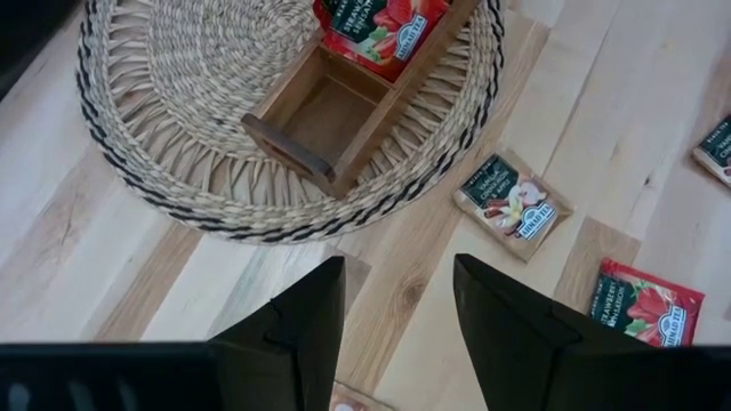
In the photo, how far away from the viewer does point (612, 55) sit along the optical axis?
0.32m

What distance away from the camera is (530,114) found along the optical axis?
310 mm

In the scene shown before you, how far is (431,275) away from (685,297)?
190 millimetres

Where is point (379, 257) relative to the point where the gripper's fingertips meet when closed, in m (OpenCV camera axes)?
(-0.001, 0.019, 0.179)

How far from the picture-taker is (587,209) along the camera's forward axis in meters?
0.29

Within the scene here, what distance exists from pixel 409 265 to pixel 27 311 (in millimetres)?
298

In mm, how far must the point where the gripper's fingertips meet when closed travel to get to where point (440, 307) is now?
185

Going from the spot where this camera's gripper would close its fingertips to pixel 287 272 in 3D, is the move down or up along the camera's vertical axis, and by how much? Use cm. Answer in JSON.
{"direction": "down", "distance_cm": 3.0}

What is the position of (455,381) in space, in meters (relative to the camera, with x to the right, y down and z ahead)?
(0.064, 0.126, 0.269)

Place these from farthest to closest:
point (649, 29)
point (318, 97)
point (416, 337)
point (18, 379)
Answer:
1. point (649, 29)
2. point (318, 97)
3. point (416, 337)
4. point (18, 379)

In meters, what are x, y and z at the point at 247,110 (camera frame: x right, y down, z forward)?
(-0.101, -0.083, 0.310)

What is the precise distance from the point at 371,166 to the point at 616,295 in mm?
210

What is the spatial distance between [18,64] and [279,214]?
0.27 meters

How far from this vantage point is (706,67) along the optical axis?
1.032 feet

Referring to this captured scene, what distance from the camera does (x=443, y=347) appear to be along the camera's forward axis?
274mm

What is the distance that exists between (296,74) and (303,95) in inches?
1.15

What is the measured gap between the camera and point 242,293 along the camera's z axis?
285mm

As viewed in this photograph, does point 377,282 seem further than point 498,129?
No

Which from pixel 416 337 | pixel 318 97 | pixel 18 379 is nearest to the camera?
pixel 18 379

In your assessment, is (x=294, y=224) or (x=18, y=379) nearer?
(x=18, y=379)

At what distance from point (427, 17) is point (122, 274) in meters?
0.30

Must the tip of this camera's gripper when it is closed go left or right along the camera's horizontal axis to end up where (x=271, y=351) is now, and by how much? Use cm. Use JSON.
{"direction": "left", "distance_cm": 2.5}

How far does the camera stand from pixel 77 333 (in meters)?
0.28

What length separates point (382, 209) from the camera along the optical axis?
0.29m

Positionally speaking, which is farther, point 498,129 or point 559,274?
point 498,129

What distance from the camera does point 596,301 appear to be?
0.901 ft

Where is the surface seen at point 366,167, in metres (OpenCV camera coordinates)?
(-0.001, -0.034, 0.301)
